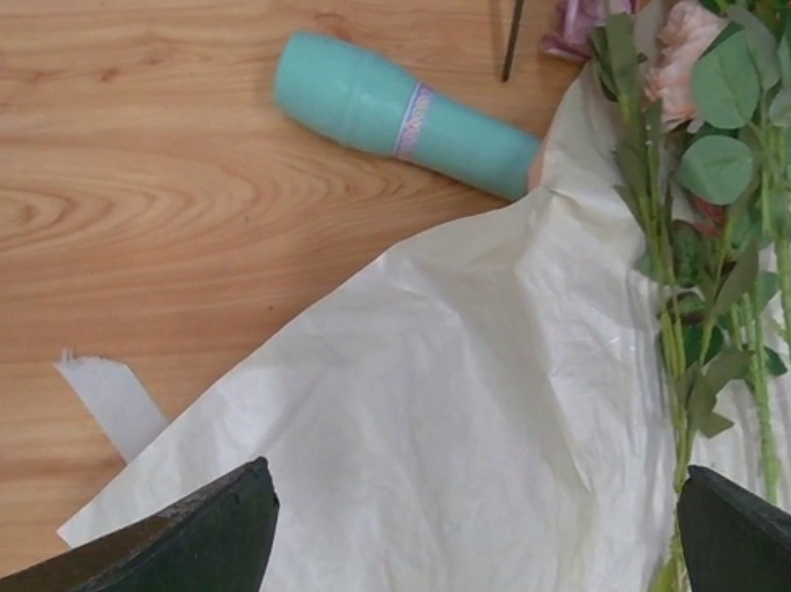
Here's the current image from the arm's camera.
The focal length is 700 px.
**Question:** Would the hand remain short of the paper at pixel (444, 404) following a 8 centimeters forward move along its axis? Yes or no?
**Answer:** Yes.

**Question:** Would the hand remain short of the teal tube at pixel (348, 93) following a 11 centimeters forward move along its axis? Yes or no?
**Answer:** Yes.

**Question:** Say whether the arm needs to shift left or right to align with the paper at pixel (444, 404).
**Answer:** My answer: left.

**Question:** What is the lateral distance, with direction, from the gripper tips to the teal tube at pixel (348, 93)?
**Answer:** Close to 6.1 centimeters to the left.

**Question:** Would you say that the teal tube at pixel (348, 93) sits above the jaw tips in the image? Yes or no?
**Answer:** Yes.

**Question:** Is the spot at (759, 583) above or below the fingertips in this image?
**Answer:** In the image, the spot at (759, 583) is below the fingertips.

